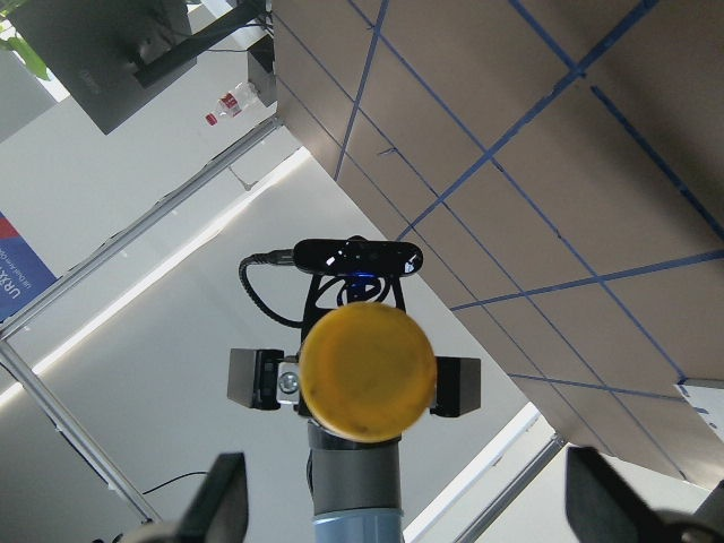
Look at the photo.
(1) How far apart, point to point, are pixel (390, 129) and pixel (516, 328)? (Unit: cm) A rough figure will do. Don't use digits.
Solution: Fifty-one centimetres.
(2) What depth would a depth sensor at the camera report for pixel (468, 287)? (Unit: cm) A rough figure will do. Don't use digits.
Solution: One hundred twenty centimetres.
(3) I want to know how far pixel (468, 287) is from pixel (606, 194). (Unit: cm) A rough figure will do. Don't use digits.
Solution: Sixty centimetres.
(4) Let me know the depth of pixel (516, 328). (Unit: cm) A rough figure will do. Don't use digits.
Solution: One hundred fifteen centimetres.
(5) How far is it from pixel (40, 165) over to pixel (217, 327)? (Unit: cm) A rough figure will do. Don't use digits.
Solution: One hundred eleven centimetres.
